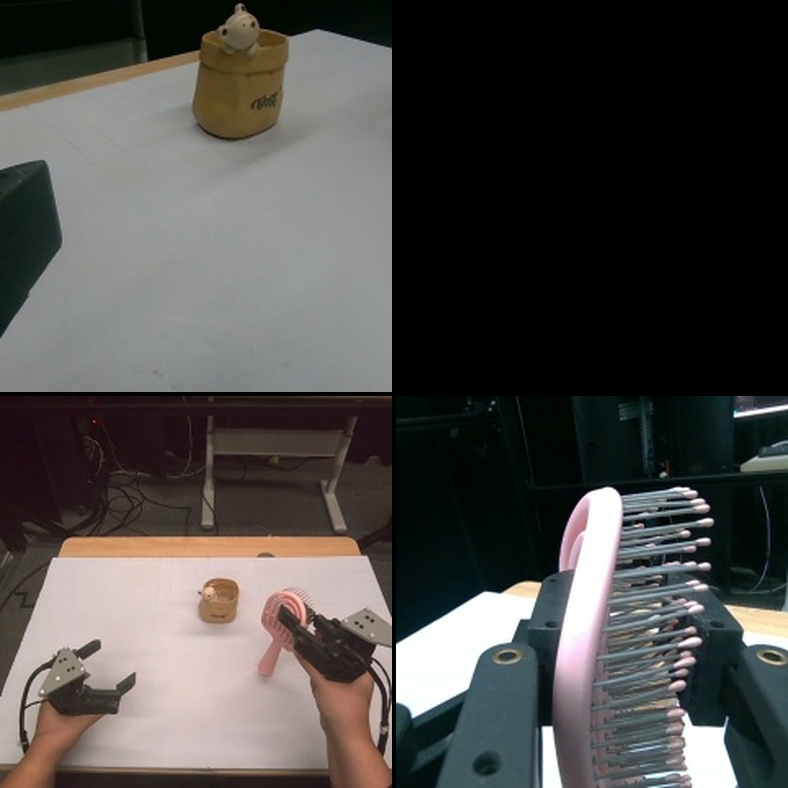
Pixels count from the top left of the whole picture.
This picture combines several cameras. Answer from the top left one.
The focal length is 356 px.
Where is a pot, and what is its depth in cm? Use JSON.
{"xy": [241, 84], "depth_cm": 28.8}
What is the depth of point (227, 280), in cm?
19.4
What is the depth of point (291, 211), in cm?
24.2
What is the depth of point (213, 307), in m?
0.180
